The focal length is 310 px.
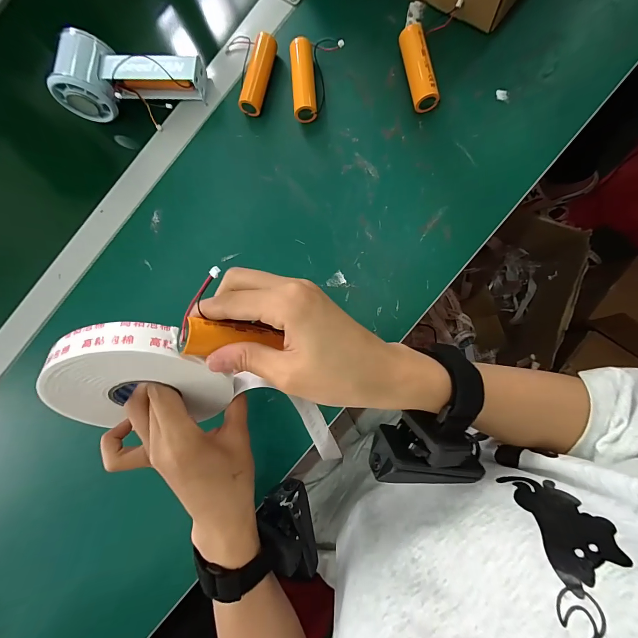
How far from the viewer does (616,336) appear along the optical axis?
2.356 ft

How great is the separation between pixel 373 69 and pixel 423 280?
21.3 cm

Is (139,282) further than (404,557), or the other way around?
(139,282)

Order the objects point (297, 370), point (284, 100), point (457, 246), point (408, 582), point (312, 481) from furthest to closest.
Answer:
point (312, 481), point (284, 100), point (457, 246), point (408, 582), point (297, 370)

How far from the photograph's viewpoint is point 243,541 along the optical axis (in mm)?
220

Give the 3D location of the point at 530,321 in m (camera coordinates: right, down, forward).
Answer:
(0.509, 0.007, 0.755)

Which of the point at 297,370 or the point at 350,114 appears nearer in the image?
the point at 297,370

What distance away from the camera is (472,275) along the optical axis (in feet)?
2.572

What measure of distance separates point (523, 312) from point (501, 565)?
0.743 metres

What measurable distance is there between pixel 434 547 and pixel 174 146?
0.420 meters

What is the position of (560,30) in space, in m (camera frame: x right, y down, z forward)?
(0.221, -0.263, 0.286)

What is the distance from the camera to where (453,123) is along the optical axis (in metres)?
0.287

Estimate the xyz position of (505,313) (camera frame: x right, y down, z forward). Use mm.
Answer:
(461, -14, 776)

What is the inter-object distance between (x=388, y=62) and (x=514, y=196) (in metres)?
0.177

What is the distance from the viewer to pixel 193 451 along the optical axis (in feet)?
0.648

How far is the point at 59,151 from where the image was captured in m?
0.818

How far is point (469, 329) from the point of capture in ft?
2.651

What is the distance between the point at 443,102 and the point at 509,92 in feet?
0.191

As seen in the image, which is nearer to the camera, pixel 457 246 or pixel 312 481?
pixel 457 246

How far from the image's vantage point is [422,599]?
0.184 meters

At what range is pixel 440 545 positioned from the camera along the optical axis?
0.645 feet

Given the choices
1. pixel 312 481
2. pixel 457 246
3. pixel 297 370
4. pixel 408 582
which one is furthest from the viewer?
pixel 312 481

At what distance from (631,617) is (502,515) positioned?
6.1cm
